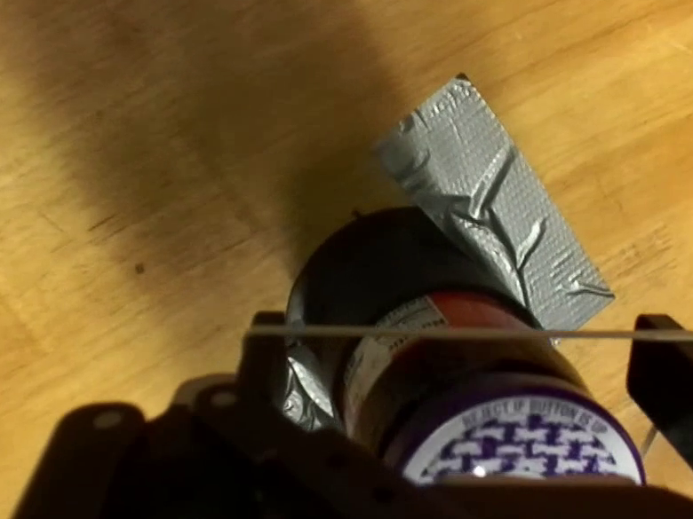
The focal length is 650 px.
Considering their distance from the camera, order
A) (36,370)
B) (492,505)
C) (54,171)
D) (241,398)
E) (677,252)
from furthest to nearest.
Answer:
(677,252) > (36,370) > (54,171) > (241,398) > (492,505)

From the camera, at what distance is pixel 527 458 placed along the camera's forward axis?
16.6 cm

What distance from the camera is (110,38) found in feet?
0.794

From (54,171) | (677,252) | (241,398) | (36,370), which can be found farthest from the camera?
(677,252)

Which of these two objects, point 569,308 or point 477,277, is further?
point 569,308

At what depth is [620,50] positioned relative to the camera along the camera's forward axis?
0.874 ft

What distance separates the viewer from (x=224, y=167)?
261mm

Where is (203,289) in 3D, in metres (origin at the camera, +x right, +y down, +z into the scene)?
(-0.060, 0.013, 0.275)

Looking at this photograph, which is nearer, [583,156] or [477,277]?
[477,277]

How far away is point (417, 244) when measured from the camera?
254mm

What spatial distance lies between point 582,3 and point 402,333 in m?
0.159

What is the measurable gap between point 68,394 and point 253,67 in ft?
0.523

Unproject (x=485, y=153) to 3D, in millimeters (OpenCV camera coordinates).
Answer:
(58, -44, 272)

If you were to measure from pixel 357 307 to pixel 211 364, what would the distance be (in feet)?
0.296

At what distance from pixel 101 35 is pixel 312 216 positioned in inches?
4.17

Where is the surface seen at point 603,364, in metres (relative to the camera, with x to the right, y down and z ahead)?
(0.120, 0.049, 0.308)

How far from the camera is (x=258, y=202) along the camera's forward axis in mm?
267

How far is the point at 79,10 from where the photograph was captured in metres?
0.238

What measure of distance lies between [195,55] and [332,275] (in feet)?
0.327

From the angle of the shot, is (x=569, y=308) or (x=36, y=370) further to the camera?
(x=569, y=308)

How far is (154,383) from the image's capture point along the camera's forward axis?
28.4cm

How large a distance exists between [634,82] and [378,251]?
0.130 meters

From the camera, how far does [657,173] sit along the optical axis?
0.285 meters
